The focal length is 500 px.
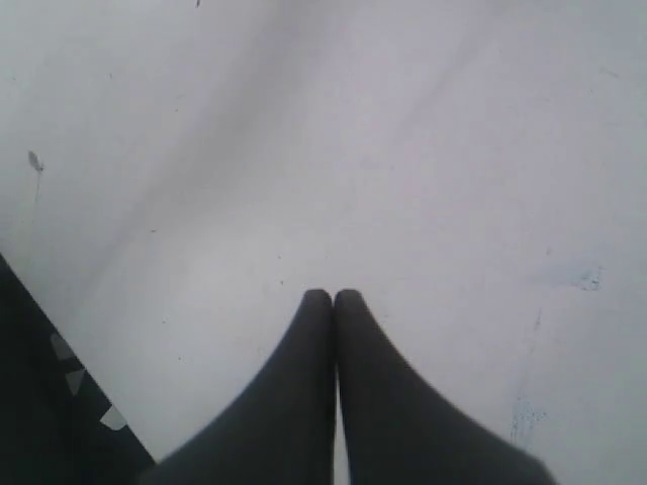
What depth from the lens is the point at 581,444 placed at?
194mm

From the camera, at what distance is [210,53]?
0.28 metres

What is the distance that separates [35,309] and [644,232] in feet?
1.12

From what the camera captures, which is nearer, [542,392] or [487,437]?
[487,437]

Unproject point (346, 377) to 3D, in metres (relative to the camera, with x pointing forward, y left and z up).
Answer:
(0.081, -0.004, -0.026)

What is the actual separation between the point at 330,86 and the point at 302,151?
1.38 inches

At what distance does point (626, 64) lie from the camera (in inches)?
7.91

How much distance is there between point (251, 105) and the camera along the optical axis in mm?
267

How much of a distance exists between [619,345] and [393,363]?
151mm

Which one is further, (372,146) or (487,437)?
(372,146)

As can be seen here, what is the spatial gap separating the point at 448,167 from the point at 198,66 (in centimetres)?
15.4

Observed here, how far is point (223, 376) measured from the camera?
0.26 meters

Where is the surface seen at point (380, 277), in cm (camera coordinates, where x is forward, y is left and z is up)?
(23.0, -2.7, -2.7)

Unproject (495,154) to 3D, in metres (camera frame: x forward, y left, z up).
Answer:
(0.216, -0.075, 0.029)

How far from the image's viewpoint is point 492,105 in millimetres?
219

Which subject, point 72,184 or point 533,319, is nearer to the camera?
point 533,319

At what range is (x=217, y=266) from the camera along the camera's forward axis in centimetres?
26.5

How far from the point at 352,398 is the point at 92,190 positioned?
27.5cm

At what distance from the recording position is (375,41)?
0.24 meters

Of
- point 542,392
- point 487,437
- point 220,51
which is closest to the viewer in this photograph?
point 487,437

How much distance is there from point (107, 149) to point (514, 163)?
231mm

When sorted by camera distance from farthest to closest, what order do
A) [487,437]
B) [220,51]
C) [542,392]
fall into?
1. [220,51]
2. [542,392]
3. [487,437]

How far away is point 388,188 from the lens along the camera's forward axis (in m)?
0.23
